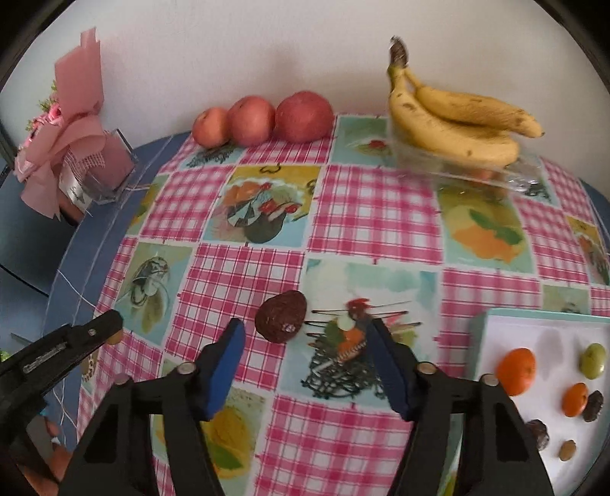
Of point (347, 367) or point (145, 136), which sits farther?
point (145, 136)

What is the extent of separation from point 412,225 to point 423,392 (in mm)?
155

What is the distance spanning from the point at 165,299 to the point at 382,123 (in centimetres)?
34.3

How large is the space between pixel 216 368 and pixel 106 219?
1.348 ft

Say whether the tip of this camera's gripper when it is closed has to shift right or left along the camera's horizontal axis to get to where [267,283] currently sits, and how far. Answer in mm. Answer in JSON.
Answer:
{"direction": "left", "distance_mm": 32}

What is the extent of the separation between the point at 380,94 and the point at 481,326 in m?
0.306

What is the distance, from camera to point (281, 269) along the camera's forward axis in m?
0.195

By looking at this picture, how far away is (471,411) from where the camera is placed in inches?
2.10

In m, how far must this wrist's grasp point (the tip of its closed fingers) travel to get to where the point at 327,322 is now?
0.045

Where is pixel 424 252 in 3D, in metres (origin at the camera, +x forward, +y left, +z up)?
(0.174, -0.099, 0.008)

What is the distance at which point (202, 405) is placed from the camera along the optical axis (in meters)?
0.061

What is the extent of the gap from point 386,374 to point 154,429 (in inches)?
8.64

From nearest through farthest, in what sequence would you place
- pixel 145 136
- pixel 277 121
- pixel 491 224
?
pixel 491 224, pixel 277 121, pixel 145 136

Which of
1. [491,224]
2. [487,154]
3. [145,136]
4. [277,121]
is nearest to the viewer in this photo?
[487,154]

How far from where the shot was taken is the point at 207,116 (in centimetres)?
26.9

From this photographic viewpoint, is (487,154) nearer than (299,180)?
Yes

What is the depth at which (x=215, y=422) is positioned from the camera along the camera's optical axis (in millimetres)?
147

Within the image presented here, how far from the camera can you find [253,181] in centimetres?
24.7

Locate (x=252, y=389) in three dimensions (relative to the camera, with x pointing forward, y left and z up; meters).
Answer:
(0.157, 0.039, -0.097)

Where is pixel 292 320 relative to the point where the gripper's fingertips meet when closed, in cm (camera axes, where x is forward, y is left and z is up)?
(2.6, 0.9, -0.3)

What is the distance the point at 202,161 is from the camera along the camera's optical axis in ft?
0.964

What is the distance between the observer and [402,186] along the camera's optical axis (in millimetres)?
212

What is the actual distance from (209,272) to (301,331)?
104 mm

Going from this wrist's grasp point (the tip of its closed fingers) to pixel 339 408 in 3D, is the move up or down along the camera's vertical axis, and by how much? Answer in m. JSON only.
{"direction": "down", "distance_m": 0.067}

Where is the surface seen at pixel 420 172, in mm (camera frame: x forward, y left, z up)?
(191, -110, 85)

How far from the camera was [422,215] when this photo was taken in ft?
0.624

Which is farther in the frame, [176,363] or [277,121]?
[277,121]
